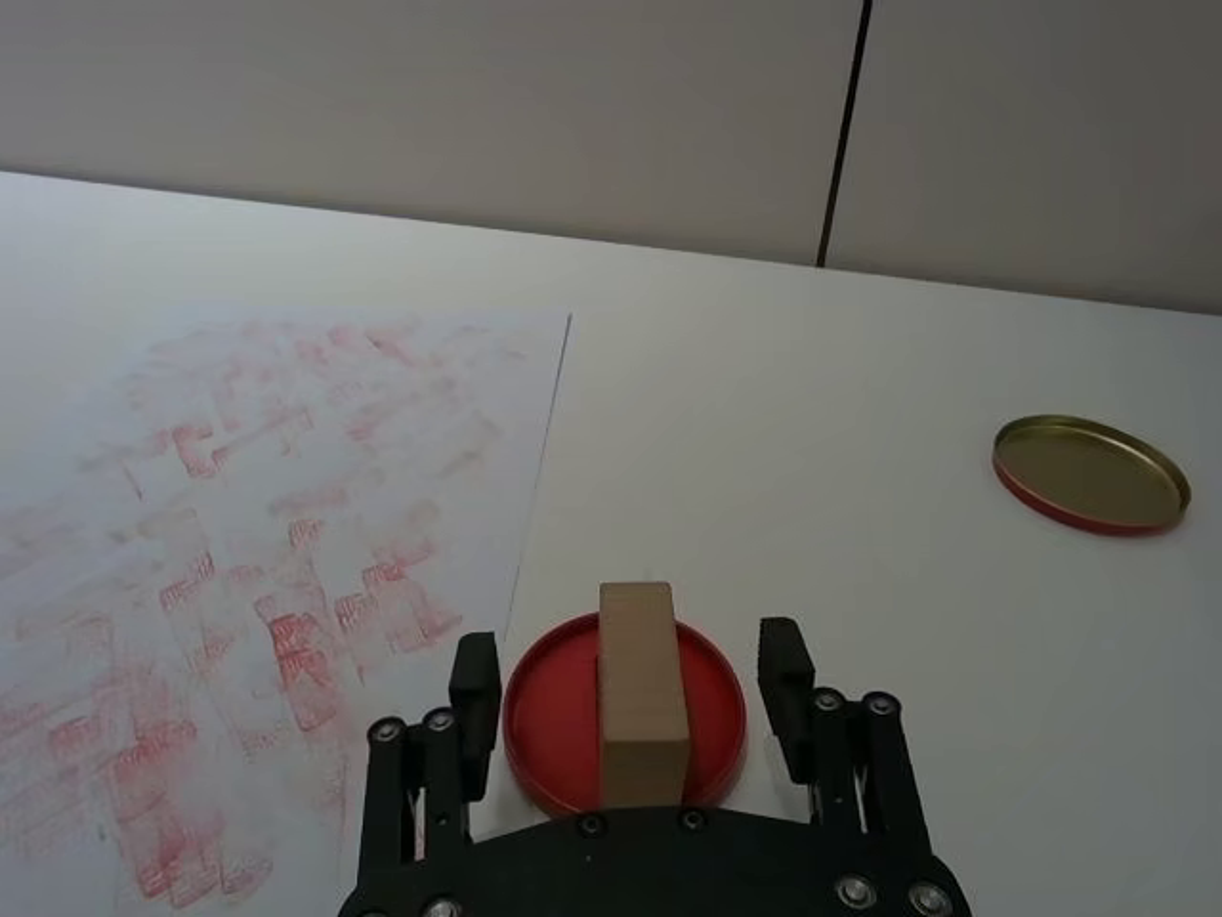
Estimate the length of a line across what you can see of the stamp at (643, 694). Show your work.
Physical size ≈ 1.7 cm
Endpoints: (600, 696), (684, 694)
Apparent size = sqrt((684 - 600)^2 + (696 - 694)^2) = 84 px
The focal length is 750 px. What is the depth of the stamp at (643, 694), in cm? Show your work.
Distance from the camera = focal length * physical size / apparent size = 750 * 1.7 / 84 = 15.2 cm
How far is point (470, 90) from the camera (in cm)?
43.6
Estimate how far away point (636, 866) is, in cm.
10.2
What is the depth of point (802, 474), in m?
0.286
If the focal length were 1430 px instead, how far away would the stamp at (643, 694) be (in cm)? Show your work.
Distance from the camera = focal length * physical size / apparent size = 1430 * 1.7 / 84 = 28.9 cm
